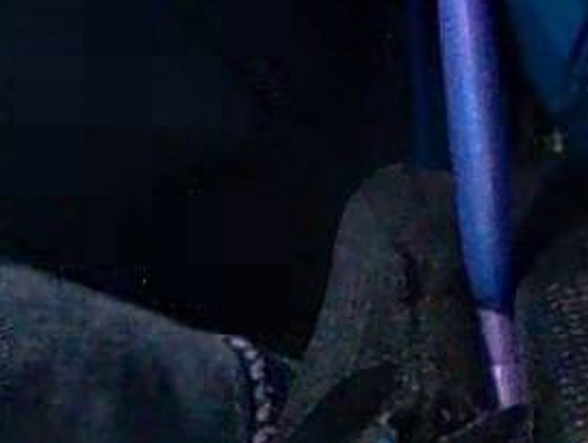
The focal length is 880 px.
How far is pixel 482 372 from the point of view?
68 millimetres

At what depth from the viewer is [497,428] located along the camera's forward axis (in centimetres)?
6.4

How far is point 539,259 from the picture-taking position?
70mm

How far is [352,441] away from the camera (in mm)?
62

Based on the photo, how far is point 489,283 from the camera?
0.072 m

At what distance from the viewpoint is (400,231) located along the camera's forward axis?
3.14 inches

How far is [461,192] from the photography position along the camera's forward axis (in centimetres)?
7.4
